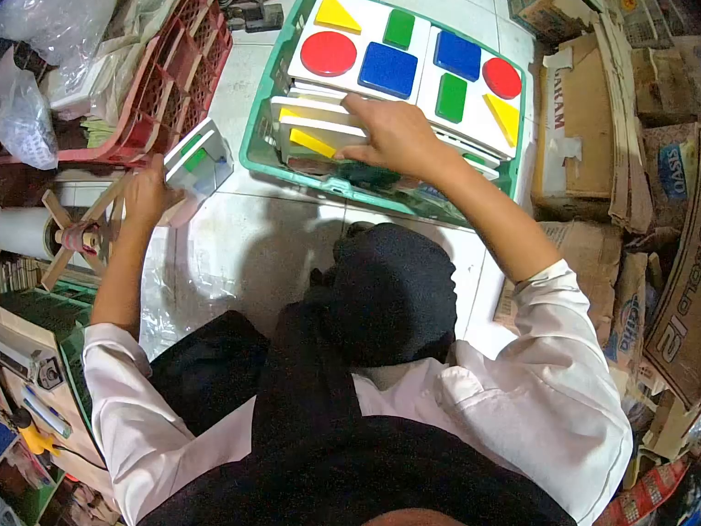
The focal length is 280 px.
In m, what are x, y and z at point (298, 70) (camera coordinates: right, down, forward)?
(-0.075, -0.288, 0.346)

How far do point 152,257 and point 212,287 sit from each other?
0.187m

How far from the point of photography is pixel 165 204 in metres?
0.369

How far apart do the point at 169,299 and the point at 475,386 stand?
2.310ft

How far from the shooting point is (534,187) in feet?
2.245

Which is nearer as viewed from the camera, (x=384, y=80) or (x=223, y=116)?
(x=384, y=80)

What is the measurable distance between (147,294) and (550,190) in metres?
1.116

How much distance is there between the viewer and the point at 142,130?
343 mm

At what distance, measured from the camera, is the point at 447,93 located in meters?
0.375

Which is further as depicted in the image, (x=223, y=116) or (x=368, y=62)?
(x=223, y=116)

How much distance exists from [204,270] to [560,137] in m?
0.990

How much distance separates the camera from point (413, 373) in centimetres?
25.6

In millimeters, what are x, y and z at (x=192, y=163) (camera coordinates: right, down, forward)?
(-261, -167, 396)

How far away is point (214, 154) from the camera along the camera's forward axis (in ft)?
1.474

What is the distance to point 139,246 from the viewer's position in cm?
30.5

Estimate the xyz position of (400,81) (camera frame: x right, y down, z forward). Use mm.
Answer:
(78, -278, 364)

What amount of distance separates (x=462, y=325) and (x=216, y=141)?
0.750m

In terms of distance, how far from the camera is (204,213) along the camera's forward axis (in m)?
0.597

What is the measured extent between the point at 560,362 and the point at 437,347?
133 mm

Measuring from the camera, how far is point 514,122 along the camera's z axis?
39.6cm
